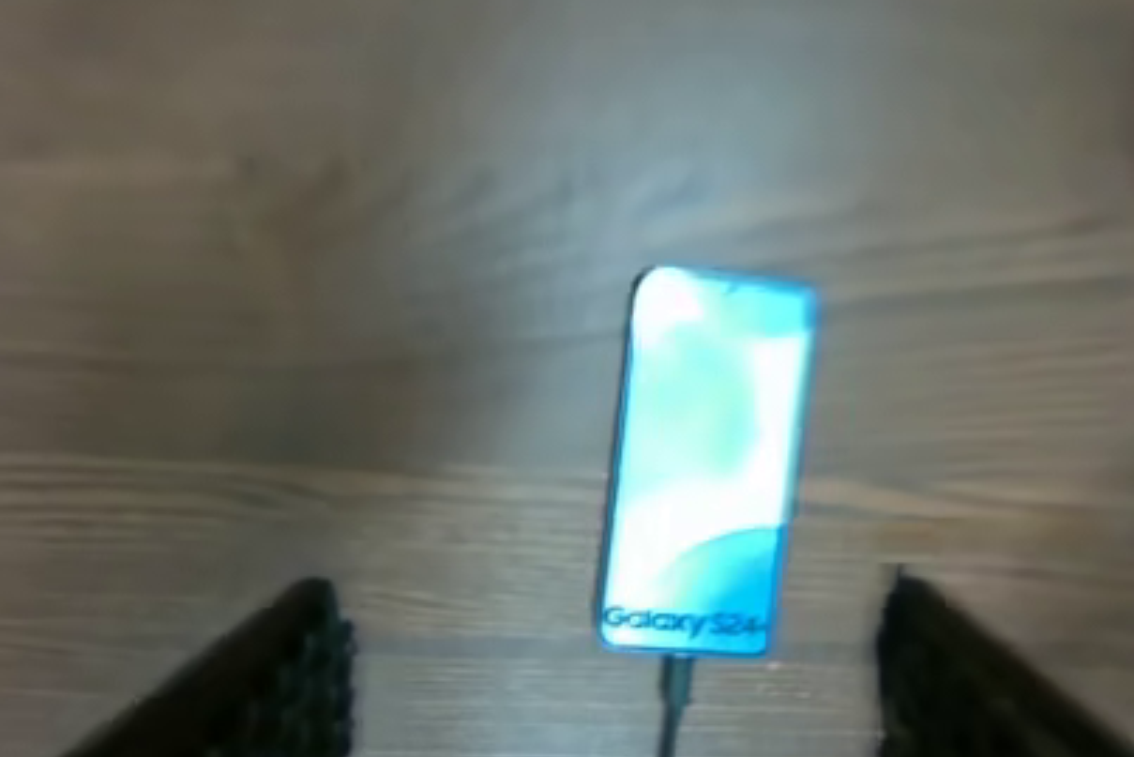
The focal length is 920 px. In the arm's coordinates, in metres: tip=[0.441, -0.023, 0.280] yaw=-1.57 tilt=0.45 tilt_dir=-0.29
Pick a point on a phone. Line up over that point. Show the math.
Phone: pixel (718, 322)
Where the gripper would land: (489, 371)
Gap right in the image ≈ 0.094 m
Gap up in the image ≈ 0.021 m
Image right, in the arm's axes = (cos(yaw), sin(yaw)) = (cos(-1.57), sin(-1.57)) = (0.001, -1.000)
Image up, in the arm's axes = (-sin(yaw), cos(yaw)) = (1.000, 0.001)
Move = gap right * image right + gap up * image up = 0.094 * (0.001, -1.000) + 0.021 * (1.000, 0.001) = (0.021, -0.094) m
New position = tip + move = (0.441, -0.023) + (0.021, -0.094) = (0.462, -0.117) m
Distance to move = sqrt(0.021^2 + (-0.094)^2) = 0.096 m
Already lined up (within 0.02 m)? 0.096 >= 0.02, so no
